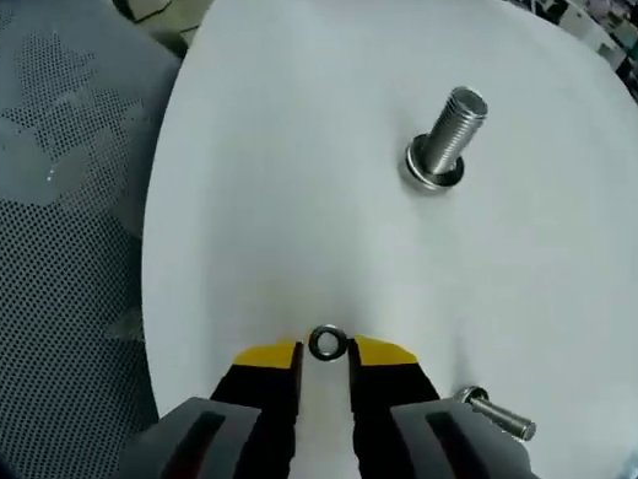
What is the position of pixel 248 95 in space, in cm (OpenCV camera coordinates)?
(-5.4, -11.0, 17.1)

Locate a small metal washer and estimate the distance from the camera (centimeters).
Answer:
(328, 343), 12.5 centimeters

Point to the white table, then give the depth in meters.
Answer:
(296, 91), 0.170 meters

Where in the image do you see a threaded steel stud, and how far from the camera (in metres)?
(452, 134), 0.101 metres

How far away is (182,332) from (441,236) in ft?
0.520

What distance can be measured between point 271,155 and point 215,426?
0.478 feet

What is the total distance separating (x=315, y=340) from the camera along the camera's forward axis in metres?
0.122

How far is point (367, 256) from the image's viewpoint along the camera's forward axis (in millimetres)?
137

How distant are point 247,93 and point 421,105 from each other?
13.3 centimetres

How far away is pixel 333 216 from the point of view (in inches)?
5.63

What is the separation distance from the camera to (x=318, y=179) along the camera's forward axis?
0.149 m

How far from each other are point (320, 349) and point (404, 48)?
25.5 cm

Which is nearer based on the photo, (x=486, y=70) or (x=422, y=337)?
(x=422, y=337)

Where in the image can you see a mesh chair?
(38, 238)

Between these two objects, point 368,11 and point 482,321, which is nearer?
point 482,321

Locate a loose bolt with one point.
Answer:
[499,415]

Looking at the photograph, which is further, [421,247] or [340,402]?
[421,247]

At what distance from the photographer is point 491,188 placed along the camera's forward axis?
0.478ft

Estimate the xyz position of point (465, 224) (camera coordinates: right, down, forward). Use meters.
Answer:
(0.089, -0.008, 0.140)

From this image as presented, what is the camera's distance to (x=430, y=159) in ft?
0.407

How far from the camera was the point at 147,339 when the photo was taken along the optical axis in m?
0.125

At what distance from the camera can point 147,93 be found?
0.602 feet
